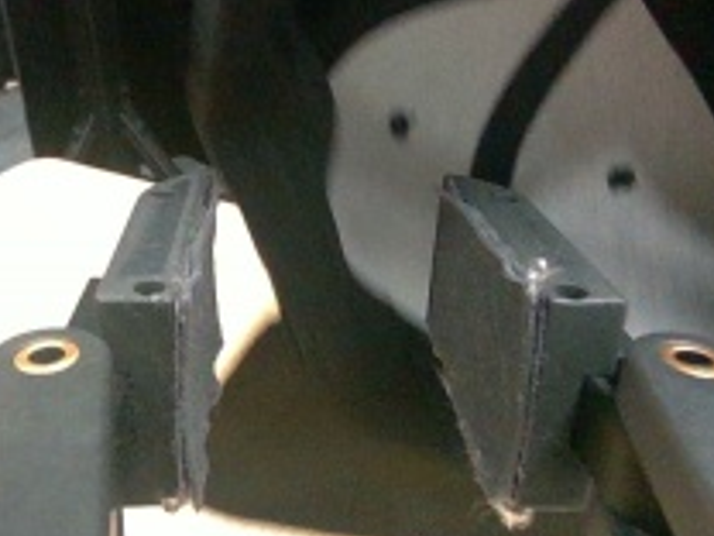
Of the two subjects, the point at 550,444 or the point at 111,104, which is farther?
the point at 111,104

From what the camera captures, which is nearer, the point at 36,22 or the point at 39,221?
the point at 39,221

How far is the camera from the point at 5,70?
2.461m

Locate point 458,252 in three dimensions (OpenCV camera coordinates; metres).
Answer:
(0.013, -0.002, 0.100)

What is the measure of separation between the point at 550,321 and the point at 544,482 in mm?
19

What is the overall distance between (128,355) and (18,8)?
5.103ft

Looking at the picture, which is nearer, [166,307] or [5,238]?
[166,307]

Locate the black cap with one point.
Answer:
[283,146]

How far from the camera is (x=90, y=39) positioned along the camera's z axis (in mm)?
1402

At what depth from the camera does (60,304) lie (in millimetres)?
468

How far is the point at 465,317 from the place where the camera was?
3.83 inches

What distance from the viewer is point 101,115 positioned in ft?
4.953

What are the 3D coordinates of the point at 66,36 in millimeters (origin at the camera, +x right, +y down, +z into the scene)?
(-597, -478, 1444)

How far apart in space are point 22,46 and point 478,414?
157.5 centimetres

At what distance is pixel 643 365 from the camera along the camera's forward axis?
2.92 inches

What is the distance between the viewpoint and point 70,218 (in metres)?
0.563

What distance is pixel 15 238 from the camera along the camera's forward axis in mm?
534
